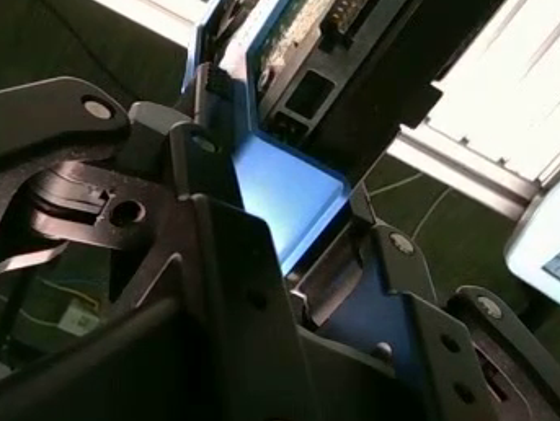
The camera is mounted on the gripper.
Input: Which one is closer up, the spot at <278, 384> or the blue carrier at pixel <283, 196>?
Output: spot at <278, 384>
Input: With the spot at <44, 92> as zero, what's the depth of the spot at <542, 263>? Measure in centimetres. Round it. Just the number.
Output: 47
Input: Distance of the spot at <53, 240> from camera < 6 cm? True or false?
Output: False.
Input: What distance separates the spot at <13, 84> from the camera? Measure in centimetres. Round it. Just the number.
Output: 134
Input: How far from the camera would you say the spot at <449, 288> is? Measure in centimetres. Round it. Just the number.
Output: 178
Input: Depth reading at the spot at <342, 124>? Measure in centimetres. Round it. Just the number.
Output: 13
Input: Distance between the spot at <542, 263> and the blue carrier at pixel <283, 196> please
Measure in centimetres. Round it. Just the number.
Output: 49
